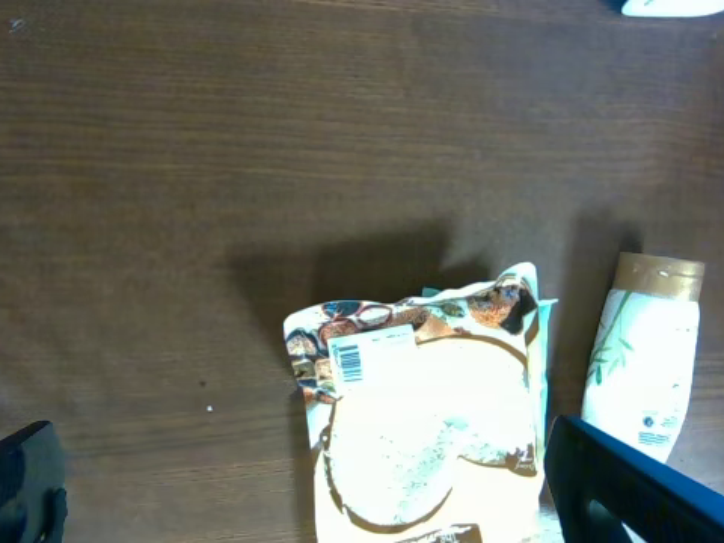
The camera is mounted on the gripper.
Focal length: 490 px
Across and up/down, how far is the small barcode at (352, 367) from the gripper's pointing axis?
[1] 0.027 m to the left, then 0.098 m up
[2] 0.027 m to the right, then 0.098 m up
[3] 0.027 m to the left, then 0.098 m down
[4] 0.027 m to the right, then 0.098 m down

[4]

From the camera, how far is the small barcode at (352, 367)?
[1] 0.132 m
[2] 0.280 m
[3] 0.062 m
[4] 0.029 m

[2]

